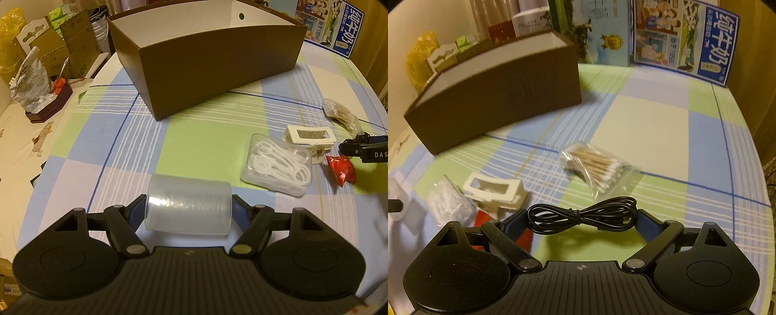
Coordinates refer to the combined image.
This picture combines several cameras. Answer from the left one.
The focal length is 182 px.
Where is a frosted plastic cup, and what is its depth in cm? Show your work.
Location: (188, 208)
Edges: (146, 201), (231, 210)
Apparent size = sqrt((231 - 146)**2 + (210 - 201)**2) = 85 px
Real size ~ 6.7 cm
Distance = focal length * real size / apparent size = 182 * 6.7 / 85 = 14.3 cm
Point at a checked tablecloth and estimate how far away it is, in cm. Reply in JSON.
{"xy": [194, 135], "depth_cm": 24.7}
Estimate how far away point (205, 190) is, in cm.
14.4
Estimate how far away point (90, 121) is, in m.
0.272
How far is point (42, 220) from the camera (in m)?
0.179
